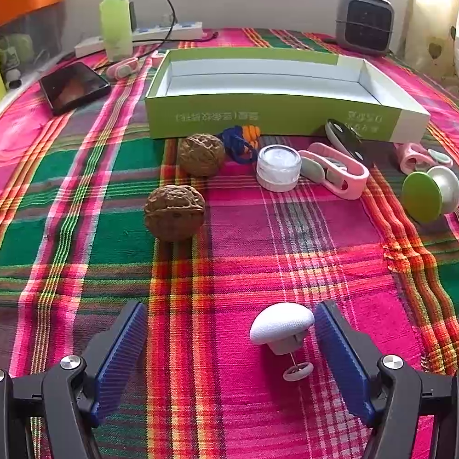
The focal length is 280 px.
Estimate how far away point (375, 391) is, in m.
0.06
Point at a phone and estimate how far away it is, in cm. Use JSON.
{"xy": [73, 85], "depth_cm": 28.1}
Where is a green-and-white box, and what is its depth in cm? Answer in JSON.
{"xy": [288, 95], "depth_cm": 18.7}
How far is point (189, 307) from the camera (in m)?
0.12
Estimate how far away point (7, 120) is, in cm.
26.4
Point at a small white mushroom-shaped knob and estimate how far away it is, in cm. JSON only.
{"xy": [280, 326], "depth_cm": 9.6}
